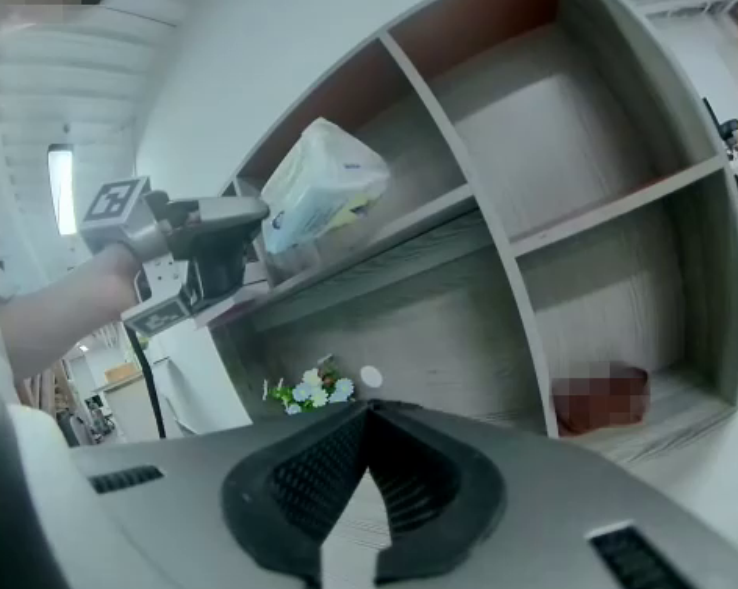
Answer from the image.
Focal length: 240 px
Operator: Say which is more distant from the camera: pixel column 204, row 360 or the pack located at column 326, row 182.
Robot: pixel column 204, row 360
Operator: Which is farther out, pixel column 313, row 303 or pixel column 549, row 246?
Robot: pixel column 313, row 303
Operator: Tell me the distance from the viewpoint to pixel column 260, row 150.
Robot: approx. 31.0 cm
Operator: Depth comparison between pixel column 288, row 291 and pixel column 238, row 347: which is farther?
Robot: pixel column 238, row 347
